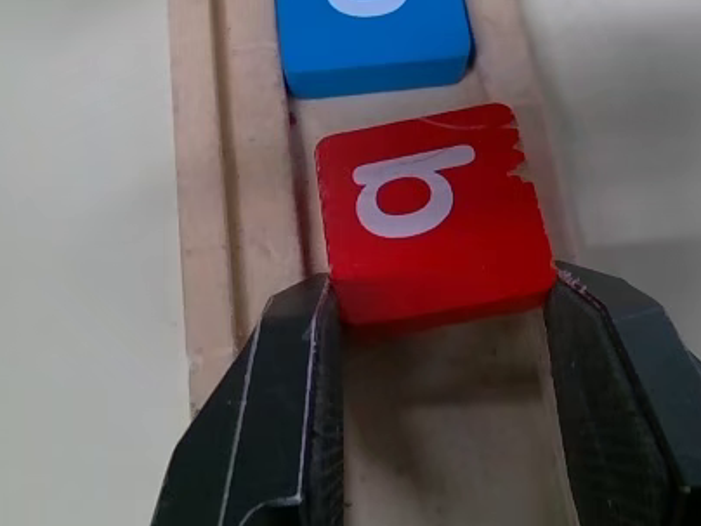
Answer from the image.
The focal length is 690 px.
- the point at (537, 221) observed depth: 94 millimeters
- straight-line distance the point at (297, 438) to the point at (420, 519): 39 millimeters
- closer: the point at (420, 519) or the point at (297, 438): The point at (297, 438)
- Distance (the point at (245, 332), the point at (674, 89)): 83 millimeters
